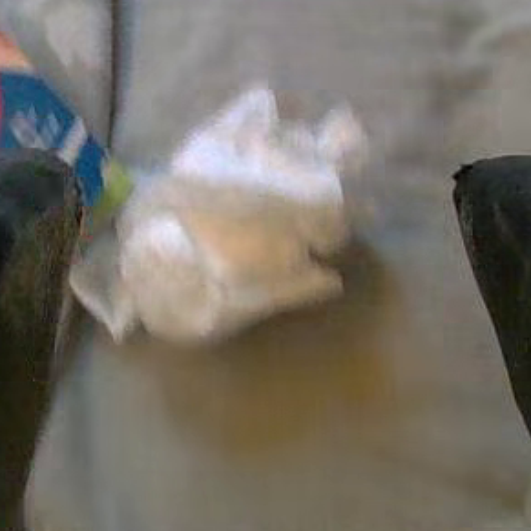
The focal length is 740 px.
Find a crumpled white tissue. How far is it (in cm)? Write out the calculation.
Location: (232, 216)
Edge pixels: (150, 331), (355, 120)
Span in pixels = √((355 − 150)² + (331 − 120)²) = 294 px
True span ≈ 8.5 cm
Distance from the camera = focal length × true span / span in pixels = 740 × 8.5 / 294 = 21.4 cm
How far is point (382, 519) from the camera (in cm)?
19.2
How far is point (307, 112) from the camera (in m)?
0.261
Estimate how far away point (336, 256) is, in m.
0.223
